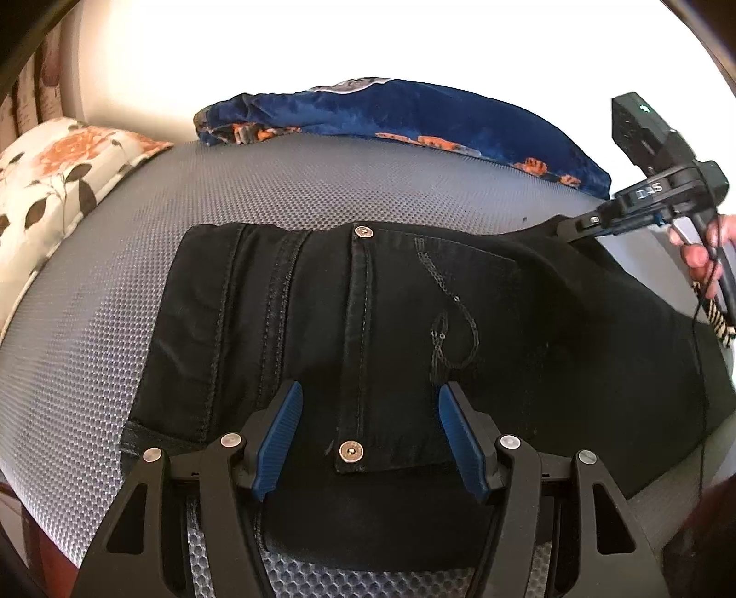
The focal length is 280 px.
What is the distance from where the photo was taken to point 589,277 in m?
0.159

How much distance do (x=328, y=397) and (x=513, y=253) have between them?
143 millimetres

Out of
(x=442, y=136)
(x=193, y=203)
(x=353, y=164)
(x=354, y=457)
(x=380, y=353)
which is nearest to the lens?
(x=354, y=457)

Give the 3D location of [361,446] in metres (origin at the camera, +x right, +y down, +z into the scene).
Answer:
(-0.002, 0.055, 0.107)

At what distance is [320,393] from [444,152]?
0.422 metres

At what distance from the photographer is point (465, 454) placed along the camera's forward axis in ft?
0.255

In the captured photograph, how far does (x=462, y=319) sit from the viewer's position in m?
0.144

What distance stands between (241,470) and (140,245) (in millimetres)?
216

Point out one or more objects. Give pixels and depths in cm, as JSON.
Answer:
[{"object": "black pants", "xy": [414, 331], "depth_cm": 13.7}, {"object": "grey mat", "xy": [285, 184], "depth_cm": 25.7}, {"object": "brass rivet", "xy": [351, 451], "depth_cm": 10.6}]

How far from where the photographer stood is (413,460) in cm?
10.8

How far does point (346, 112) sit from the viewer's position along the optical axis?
35.4 cm

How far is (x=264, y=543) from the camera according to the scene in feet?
0.264

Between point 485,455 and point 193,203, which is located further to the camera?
point 193,203

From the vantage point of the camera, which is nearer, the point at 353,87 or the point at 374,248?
the point at 374,248

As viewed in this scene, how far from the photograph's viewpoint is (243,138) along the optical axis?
0.367 metres

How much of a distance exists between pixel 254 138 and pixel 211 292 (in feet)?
1.216

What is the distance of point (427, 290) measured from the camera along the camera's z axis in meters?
0.148

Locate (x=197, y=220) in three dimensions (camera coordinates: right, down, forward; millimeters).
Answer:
(-146, -80, 208)
